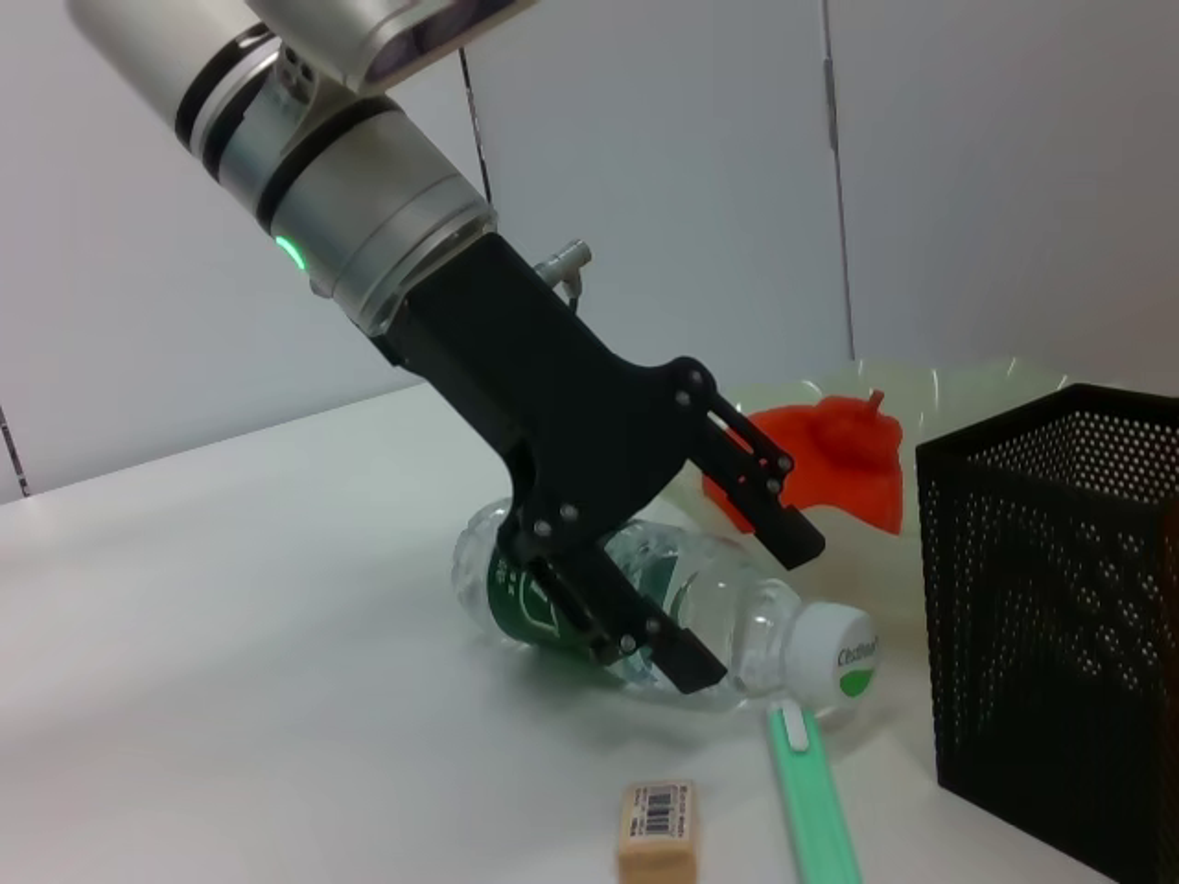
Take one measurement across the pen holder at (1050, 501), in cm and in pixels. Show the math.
Actual size ≈ 12.6 cm
Opposite edges: (1048, 398), (1048, 842)
Apparent size = 842 − 398 = 444 px
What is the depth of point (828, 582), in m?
0.437
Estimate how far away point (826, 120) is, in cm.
61.6
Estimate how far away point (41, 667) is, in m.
0.514
